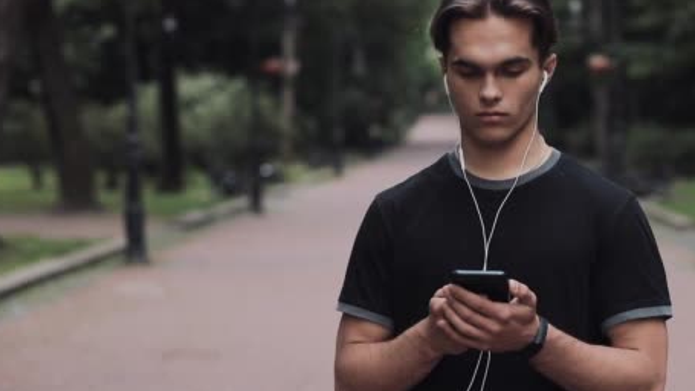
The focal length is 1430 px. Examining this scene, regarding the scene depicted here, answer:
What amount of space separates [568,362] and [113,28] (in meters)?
39.9

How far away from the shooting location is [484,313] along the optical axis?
2.34 meters

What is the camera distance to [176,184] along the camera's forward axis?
33.5m

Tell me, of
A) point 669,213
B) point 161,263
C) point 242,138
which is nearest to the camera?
point 161,263

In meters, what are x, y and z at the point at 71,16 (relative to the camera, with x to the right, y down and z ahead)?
(-6.96, -4.52, 36.14)

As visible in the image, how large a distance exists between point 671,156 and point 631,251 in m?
42.1

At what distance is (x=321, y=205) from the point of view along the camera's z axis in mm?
31120

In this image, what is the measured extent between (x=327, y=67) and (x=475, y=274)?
57117 millimetres

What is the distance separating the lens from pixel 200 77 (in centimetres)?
4293

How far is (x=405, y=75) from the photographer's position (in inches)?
3123

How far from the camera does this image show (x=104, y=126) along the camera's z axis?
3577 cm

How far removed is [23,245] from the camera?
18.5 m

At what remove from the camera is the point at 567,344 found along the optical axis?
252 cm

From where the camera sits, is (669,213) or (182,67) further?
(182,67)

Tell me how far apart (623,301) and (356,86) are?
65.0 metres

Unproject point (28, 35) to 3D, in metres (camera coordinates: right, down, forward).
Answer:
(-5.90, -2.95, 26.54)

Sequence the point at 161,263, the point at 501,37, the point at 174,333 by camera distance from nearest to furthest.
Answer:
1. the point at 501,37
2. the point at 174,333
3. the point at 161,263

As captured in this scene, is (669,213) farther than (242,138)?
No

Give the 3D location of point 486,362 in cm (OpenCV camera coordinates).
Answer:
(26, 32, 269)

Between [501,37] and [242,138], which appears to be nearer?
[501,37]

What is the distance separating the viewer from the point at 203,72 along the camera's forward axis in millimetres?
45024

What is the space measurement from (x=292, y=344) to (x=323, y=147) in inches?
2044

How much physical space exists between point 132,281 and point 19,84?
82.4ft
